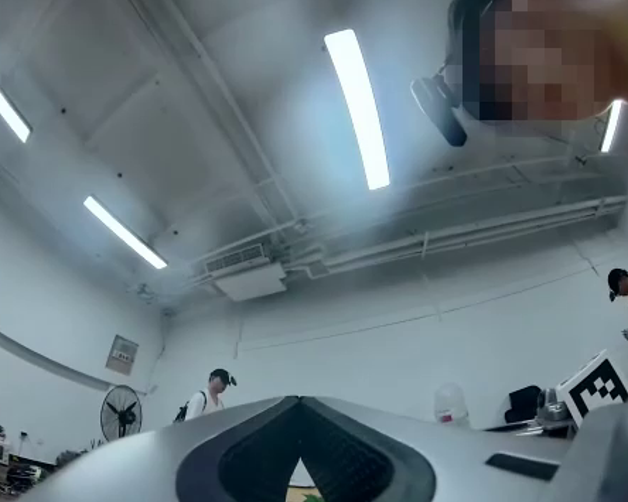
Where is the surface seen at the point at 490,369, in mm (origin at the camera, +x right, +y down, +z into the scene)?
(1801, 1103, 1582)

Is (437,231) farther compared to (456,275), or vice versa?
(456,275)

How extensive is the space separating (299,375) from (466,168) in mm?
3580

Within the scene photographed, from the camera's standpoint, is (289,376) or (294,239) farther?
(294,239)

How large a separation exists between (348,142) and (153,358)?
4.570m

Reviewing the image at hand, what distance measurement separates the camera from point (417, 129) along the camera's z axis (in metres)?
2.346

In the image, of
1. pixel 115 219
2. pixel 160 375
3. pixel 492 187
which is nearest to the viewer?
pixel 115 219

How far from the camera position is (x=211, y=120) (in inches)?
70.11

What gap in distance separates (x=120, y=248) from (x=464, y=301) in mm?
4830

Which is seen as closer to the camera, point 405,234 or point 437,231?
point 437,231

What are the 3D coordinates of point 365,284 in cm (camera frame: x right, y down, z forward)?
(68.8, 43.9, 276.5)

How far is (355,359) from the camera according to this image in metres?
2.136

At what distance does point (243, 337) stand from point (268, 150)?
97.27 inches

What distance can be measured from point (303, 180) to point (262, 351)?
7.409 ft

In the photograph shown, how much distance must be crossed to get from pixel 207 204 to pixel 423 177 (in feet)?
9.542

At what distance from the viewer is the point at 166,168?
2184mm

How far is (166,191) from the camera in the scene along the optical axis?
236.9cm

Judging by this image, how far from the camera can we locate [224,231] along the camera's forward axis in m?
2.903

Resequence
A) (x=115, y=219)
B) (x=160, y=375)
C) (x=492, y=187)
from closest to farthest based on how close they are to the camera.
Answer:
(x=115, y=219) < (x=492, y=187) < (x=160, y=375)

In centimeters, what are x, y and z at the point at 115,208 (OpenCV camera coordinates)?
(-270.8, -71.2, 231.4)

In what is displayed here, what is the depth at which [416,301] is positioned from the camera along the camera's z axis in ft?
7.757

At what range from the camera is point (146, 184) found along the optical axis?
2.237 meters

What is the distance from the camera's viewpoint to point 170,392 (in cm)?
251.3
